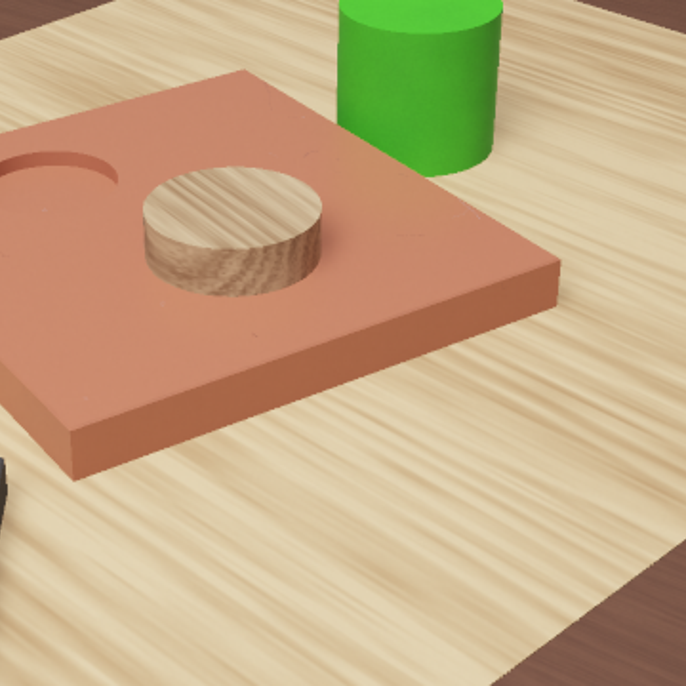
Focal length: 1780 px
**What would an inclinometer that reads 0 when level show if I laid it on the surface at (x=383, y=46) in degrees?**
Approximately 90 degrees.

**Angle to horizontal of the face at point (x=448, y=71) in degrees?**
Approximately 90 degrees.

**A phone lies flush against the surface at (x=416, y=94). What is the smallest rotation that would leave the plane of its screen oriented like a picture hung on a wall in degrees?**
Approximately 0 degrees.

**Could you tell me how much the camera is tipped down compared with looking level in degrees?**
Approximately 32 degrees.

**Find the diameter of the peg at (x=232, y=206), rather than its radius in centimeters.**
Approximately 4 cm.

